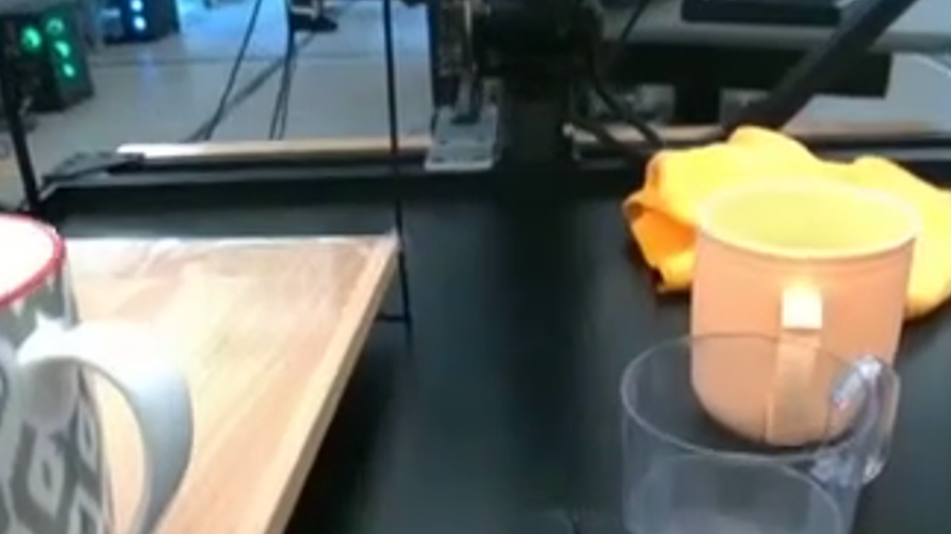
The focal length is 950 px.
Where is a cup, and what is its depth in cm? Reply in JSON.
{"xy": [735, 503], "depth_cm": 26.4}
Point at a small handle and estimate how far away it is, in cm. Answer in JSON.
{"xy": [110, 347], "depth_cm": 19.3}
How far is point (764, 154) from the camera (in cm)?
58.7
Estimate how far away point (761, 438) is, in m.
0.30
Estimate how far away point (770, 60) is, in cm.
91.3
